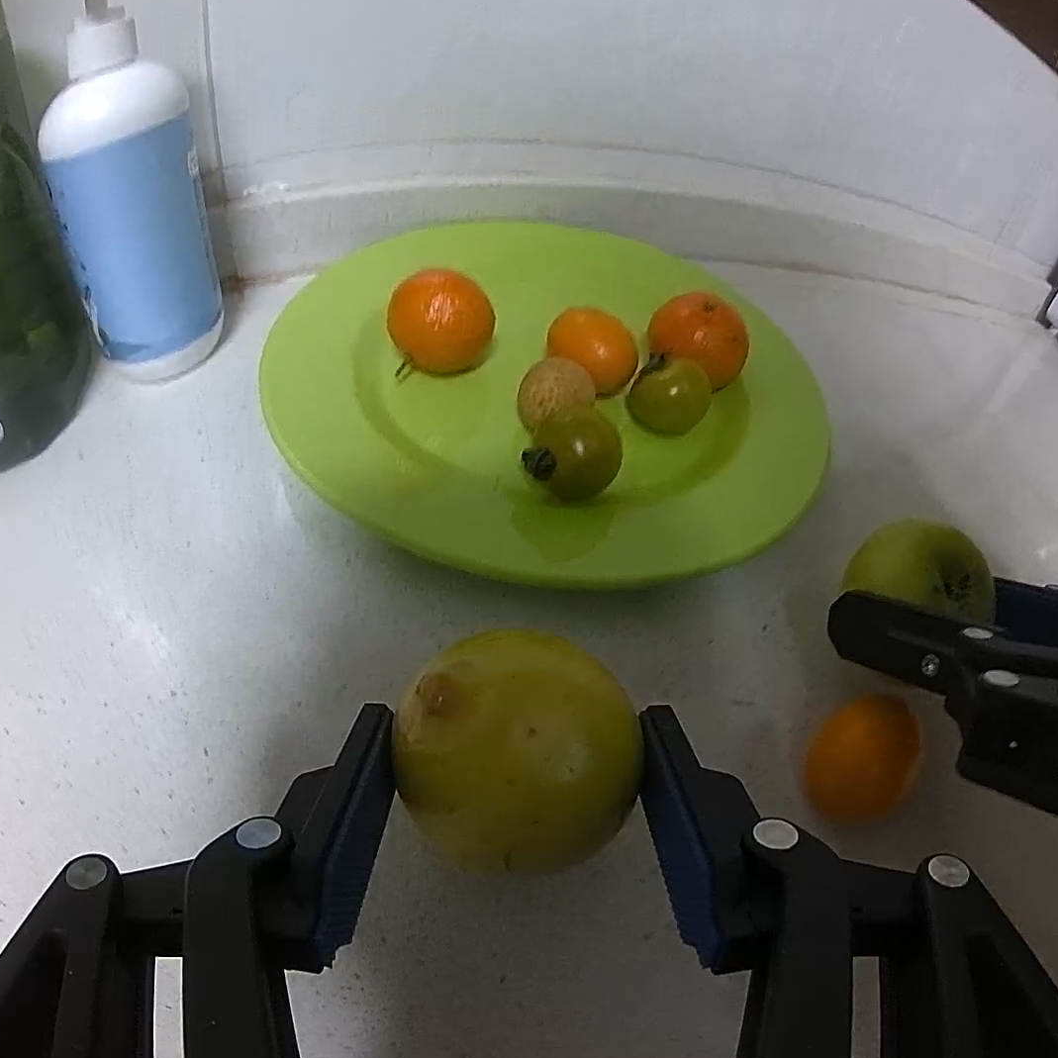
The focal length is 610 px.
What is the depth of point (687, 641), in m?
0.175
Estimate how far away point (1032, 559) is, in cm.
21.6
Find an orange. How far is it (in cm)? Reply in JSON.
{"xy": [436, 314], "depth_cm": 20.0}
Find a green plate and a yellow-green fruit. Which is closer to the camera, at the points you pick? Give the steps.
Green plate: pixel (415, 457), depth ≈ 19.4 cm
Yellow-green fruit: pixel (520, 747), depth ≈ 9.4 cm
Depths: 9.4 < 19.4
Closer to the camera: yellow-green fruit
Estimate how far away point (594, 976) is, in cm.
11.9
